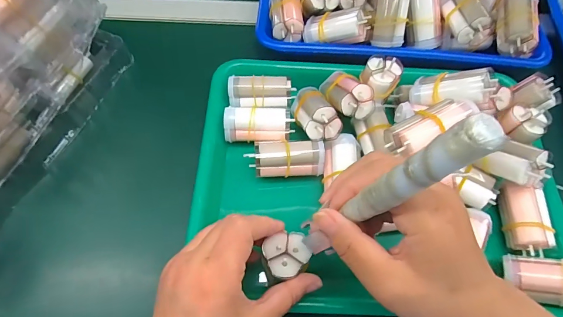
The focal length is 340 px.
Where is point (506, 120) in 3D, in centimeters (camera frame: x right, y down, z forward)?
(20.6, -3.5, 31.4)

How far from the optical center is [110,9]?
369 millimetres

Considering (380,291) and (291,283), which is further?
(291,283)

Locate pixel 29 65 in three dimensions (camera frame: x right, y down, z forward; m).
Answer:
(-0.224, -0.083, 0.305)

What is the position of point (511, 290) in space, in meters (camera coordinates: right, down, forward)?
(0.140, 0.080, 0.210)

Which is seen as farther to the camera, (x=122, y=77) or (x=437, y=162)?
(x=122, y=77)

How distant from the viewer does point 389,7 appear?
356 millimetres

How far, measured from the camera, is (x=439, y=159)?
0.479 ft

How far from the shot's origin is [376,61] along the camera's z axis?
1.079 ft

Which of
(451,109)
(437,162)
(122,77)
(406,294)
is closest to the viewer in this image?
(437,162)

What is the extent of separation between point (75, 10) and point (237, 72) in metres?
0.158

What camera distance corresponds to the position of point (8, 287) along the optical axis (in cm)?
30.8

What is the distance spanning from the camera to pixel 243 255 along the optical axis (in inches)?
8.75

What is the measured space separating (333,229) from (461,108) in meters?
0.142

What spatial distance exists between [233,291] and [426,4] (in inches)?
13.46

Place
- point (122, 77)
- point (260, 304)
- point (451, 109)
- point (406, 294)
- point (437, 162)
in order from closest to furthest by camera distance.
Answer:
1. point (437, 162)
2. point (406, 294)
3. point (260, 304)
4. point (451, 109)
5. point (122, 77)

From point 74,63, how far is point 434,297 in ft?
1.306

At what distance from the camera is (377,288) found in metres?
0.199

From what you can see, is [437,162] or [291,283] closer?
[437,162]

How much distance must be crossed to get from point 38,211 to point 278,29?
0.990 ft

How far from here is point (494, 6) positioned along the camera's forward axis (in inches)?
15.20

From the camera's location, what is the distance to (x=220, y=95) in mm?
356

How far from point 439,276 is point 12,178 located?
1.206ft
